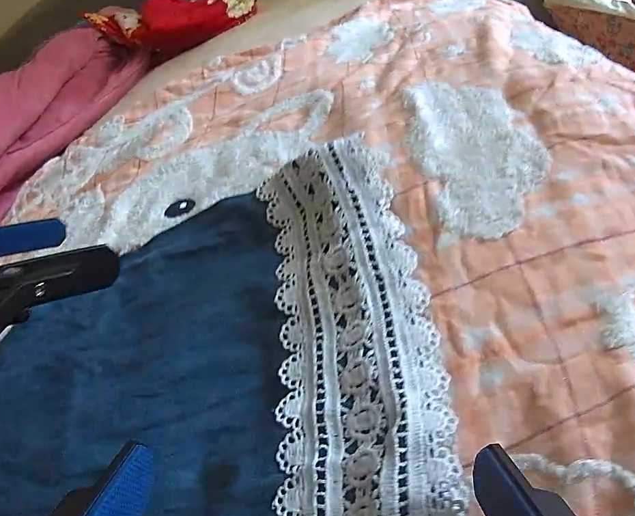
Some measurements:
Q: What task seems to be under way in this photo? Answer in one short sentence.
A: A gripper seems to be handling or folding a piece of fabric laid out on a bed.
Q: Report the depth value at the point at [519, 70]. Measure in mm. Just the number.
A: 294
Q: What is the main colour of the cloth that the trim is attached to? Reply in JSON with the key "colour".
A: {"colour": "dark blue"}
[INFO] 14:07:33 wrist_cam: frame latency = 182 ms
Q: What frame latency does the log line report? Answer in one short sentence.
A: The log line reports a frame latency of 182 ms.
Q: how far is it the spot at [179, 363] to the soft pink quilt at [9, 111]
Measure in mm. Just the number.
A: 816
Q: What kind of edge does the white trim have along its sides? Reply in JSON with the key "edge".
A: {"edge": "scalloped"}
